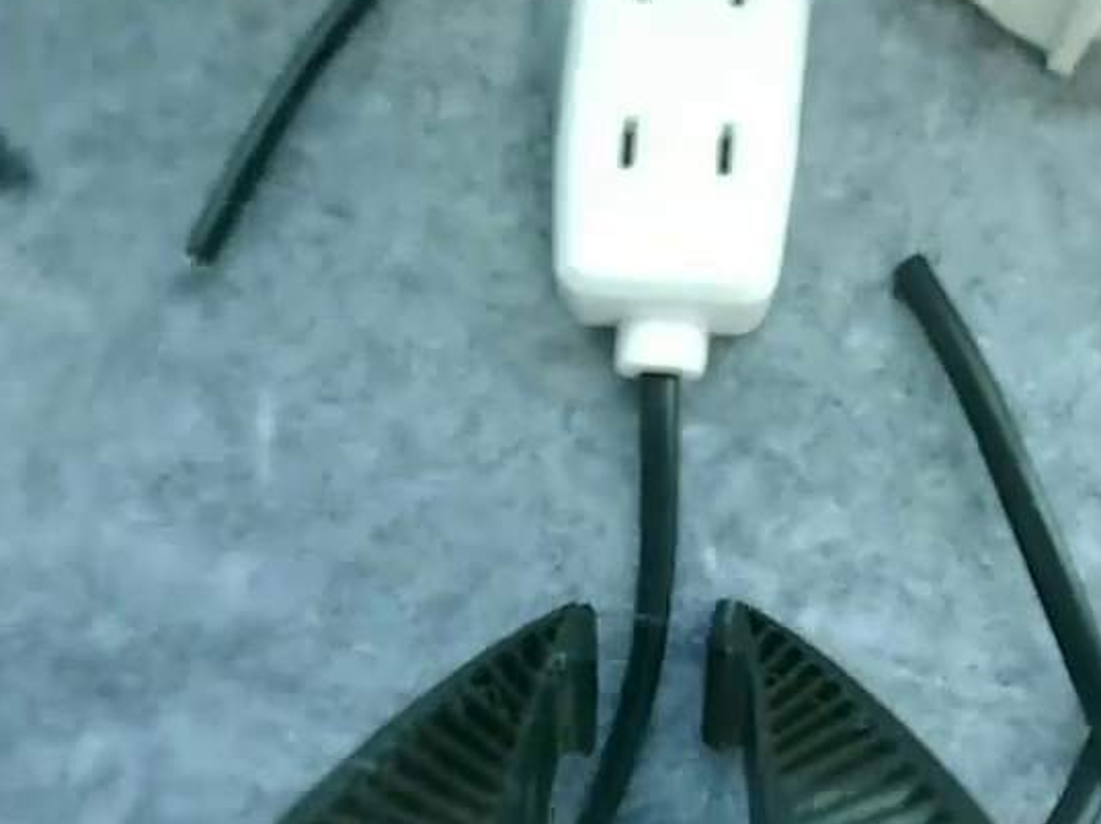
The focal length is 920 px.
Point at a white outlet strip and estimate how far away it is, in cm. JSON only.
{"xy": [671, 156], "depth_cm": 12.9}
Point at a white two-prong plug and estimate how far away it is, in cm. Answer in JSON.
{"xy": [1061, 11], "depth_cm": 14.7}
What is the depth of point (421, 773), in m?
0.09
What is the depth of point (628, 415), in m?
0.13
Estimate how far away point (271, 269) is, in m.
0.14
